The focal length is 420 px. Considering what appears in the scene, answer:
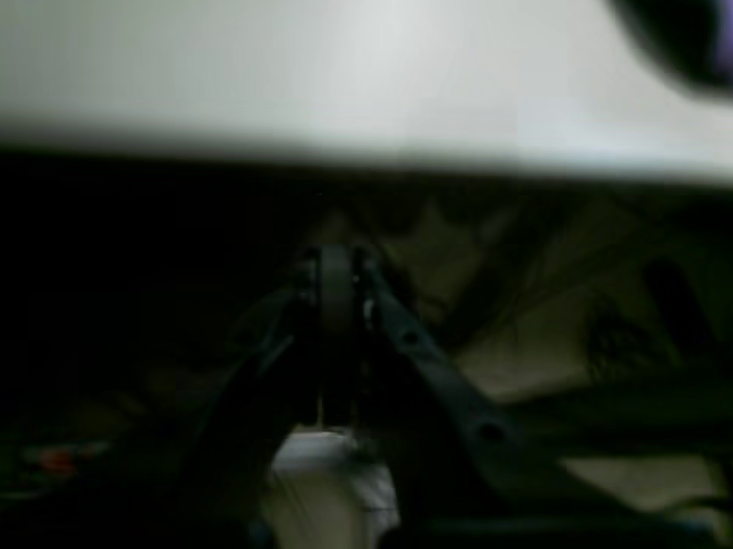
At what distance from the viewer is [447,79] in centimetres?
20.0

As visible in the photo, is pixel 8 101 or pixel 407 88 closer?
pixel 8 101

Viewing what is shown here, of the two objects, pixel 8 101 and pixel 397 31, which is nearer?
pixel 8 101

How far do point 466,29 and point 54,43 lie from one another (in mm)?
182

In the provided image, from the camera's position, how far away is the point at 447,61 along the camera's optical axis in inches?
7.88

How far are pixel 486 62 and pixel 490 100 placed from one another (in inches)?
0.88

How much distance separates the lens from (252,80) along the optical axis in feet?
0.543

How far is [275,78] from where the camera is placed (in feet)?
0.554

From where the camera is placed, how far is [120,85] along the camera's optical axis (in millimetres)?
149

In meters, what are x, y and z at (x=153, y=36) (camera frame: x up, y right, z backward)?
(0.097, -0.087, -0.162)

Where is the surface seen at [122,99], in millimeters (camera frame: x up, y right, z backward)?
(66, -92, -149)

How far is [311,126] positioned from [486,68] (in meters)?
0.100

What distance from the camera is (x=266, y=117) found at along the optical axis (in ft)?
0.544

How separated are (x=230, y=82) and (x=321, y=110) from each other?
0.124ft

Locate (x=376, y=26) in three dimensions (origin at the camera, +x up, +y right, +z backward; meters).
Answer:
(0.115, 0.004, -0.194)

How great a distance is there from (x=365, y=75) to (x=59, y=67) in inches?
4.76

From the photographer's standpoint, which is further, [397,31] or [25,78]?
[397,31]

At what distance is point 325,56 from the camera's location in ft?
0.591

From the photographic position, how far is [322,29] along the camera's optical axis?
0.185 meters

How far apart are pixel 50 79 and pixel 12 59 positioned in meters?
0.015

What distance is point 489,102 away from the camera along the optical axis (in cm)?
20.4
